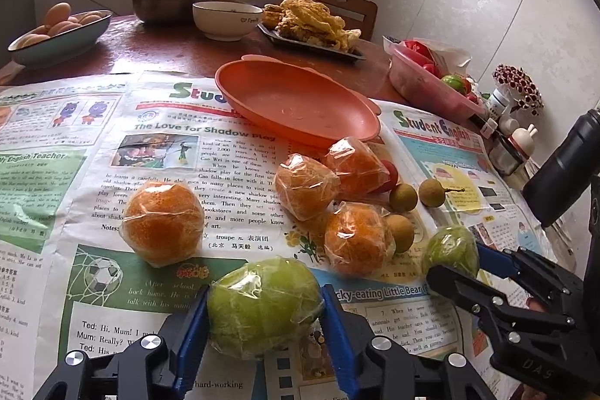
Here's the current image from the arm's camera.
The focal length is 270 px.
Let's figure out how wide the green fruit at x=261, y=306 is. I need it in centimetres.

4.7 centimetres or so.

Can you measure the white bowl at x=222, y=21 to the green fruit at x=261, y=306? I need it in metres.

Roughly 0.396 metres in a straight line.

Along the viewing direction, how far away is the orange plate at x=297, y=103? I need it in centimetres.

Roughly 25.0 centimetres.

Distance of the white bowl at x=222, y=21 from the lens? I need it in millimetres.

301 millimetres.

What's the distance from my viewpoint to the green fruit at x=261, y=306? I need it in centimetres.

The green fruit at x=261, y=306 sits about 9.3 centimetres away.

